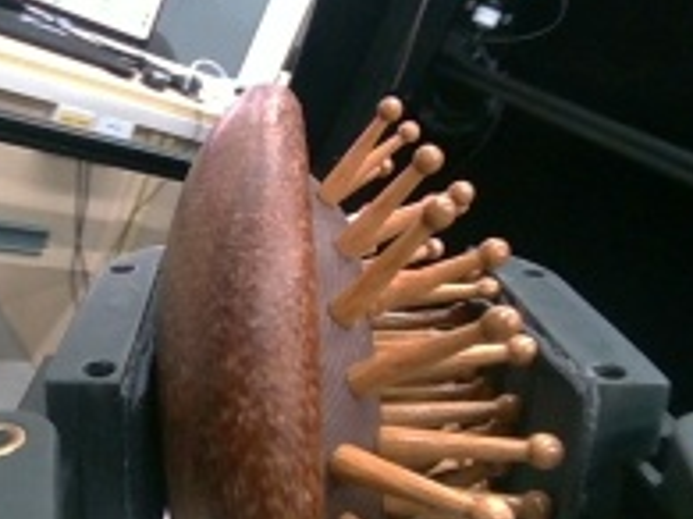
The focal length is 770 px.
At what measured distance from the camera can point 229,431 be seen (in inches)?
2.83

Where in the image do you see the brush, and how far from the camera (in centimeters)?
(254, 428), 7.1 centimeters

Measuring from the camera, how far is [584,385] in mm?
83

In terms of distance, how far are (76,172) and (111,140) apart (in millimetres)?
375

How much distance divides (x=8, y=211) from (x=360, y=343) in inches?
59.07

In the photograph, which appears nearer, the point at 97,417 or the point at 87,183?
the point at 97,417

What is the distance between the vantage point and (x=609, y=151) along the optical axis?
1261 mm

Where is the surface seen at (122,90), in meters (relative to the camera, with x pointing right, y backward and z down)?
(-0.442, -1.476, -0.332)

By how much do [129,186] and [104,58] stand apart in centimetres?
27.5

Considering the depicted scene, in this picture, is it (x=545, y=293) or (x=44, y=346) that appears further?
(x=44, y=346)

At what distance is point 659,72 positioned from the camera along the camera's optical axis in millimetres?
1286

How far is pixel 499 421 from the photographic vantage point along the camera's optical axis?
9.4 centimetres

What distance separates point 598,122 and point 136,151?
72.3 cm

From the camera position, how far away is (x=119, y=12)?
1.699m

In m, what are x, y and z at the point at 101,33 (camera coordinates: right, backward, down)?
(-0.559, -1.701, -0.514)

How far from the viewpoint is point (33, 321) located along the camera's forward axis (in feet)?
5.859

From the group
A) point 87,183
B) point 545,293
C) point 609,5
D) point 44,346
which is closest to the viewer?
point 545,293

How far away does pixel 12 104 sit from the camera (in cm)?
126.4
